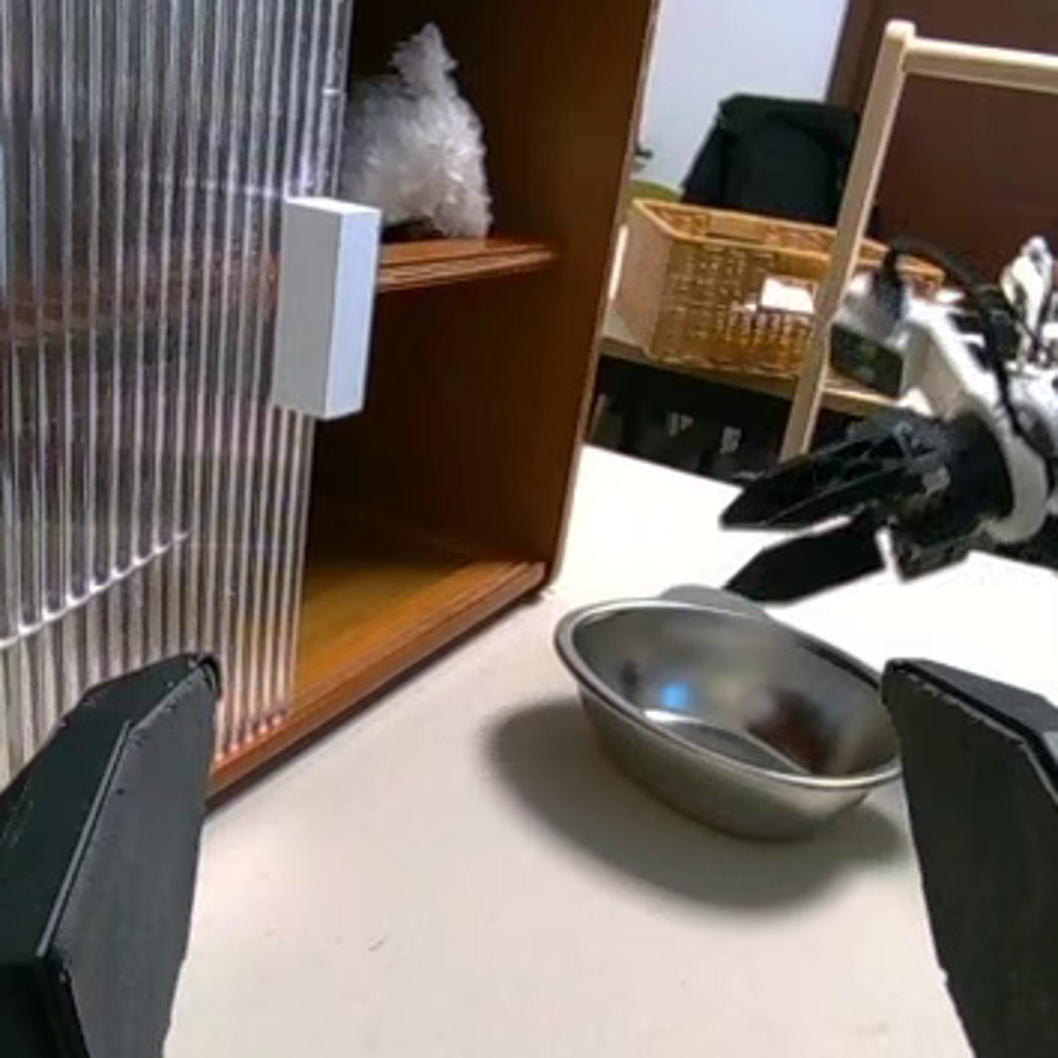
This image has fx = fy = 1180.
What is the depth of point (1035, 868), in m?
0.08
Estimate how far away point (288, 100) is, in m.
0.32
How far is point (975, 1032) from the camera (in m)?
0.09
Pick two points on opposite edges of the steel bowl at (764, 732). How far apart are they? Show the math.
True size ≈ 12.6 cm
Endpoints: (556, 633), (877, 786)
Size in pixels = sqrt((877 - 556)^2 + (786 - 633)^2) = 356 px
